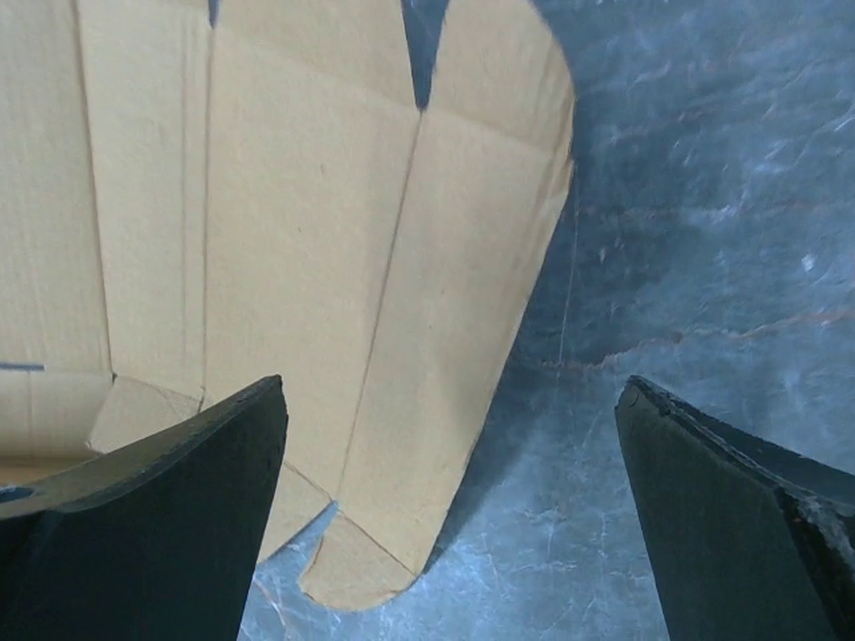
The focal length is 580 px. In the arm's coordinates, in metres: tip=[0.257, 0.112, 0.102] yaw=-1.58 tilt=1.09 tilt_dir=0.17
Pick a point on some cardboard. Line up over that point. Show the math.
Cardboard: at (198, 219)
Spot straight below the gripper: (526, 400)
Offset right in the image ≈ -0.126 m
Offset up in the image ≈ 0.075 m
Image right, in the arm's axes = (cos(yaw), sin(yaw)) = (cos(-1.58), sin(-1.58)) = (-0.009, -1.000)
Image up, in the arm's axes = (-sin(yaw), cos(yaw)) = (1.000, -0.009)
Move = offset right × image right + offset up × image up = -0.126 × (-0.009, -1.000) + 0.075 × (1.000, -0.009) = (0.076, 0.125) m
Target = tip + move = (0.257, 0.112) + (0.076, 0.125) = (0.333, 0.237) m
Distance to move = √(0.076² + 0.125²) = 0.146 m
Lined up before the move (within 0.02 m)? 0.146 ≥ 0.02, so no
